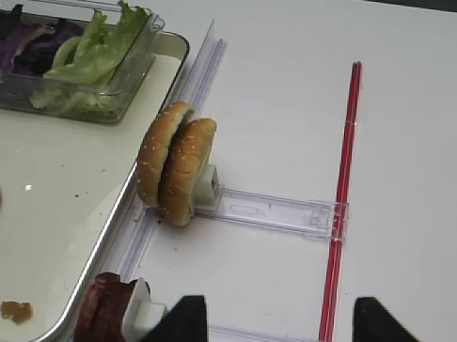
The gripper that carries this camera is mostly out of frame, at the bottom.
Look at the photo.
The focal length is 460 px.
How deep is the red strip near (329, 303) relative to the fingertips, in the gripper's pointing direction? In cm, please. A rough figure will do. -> 21 centimetres.
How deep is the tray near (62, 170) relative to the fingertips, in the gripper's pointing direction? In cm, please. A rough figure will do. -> 31 centimetres.
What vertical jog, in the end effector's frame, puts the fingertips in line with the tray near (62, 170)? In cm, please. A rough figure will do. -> For the arm to point straight at the tray near (62, 170), its up/down shift in the gripper frame is 5 centimetres down.
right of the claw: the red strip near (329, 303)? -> Yes
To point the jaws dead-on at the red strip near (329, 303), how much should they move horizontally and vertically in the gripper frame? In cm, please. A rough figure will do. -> Shift 4 centimetres to the right and 13 centimetres down.
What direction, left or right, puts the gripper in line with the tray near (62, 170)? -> Left, no doubt.
